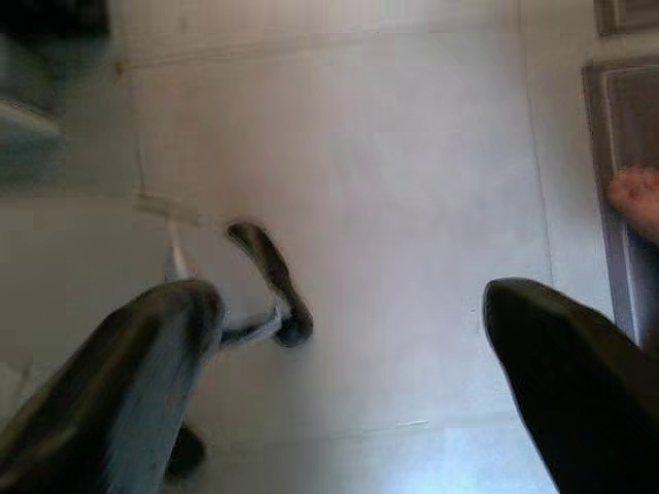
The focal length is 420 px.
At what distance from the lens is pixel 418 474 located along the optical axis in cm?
64.3

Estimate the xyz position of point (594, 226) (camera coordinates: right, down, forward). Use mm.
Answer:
(399, -24, 619)

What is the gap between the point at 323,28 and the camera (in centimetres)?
61.5

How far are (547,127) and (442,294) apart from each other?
0.30m

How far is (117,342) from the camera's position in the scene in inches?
2.61

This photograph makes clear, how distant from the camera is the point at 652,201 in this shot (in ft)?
1.87

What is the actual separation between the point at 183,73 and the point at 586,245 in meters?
0.66

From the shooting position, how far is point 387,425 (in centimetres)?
63.9

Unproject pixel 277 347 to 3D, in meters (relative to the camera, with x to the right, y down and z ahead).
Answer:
(-0.078, 0.159, 0.634)

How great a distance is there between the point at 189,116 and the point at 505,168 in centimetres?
47.9

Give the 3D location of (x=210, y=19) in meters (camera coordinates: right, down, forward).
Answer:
(-0.177, -0.336, 0.619)

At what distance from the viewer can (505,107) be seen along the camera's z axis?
2.015 feet

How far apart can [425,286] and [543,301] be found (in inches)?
22.10

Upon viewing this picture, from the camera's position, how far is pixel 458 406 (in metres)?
0.64

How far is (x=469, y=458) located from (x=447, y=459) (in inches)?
1.32

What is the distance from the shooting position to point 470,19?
0.61m

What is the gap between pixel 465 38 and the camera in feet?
2.01

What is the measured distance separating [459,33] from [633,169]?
326 millimetres
